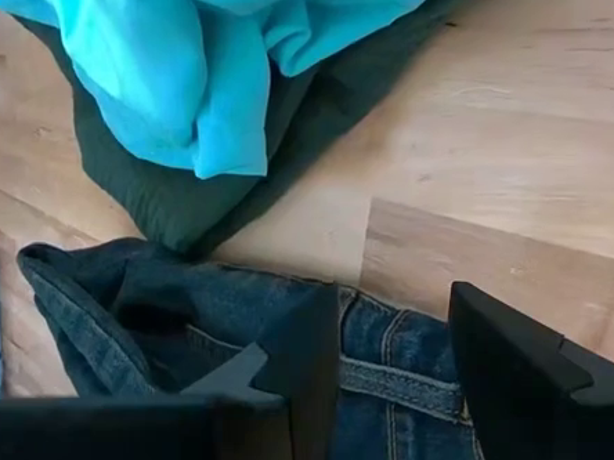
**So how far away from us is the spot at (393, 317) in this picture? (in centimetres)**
18.2

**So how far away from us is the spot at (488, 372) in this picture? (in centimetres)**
7.7

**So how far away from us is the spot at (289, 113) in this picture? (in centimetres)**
19.5

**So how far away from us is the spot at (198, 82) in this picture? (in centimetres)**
16.3

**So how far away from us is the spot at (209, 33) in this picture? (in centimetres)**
15.4

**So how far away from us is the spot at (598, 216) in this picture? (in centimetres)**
14.3

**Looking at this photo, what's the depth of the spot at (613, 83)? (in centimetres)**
13.5

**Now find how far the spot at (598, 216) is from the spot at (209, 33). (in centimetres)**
14.6

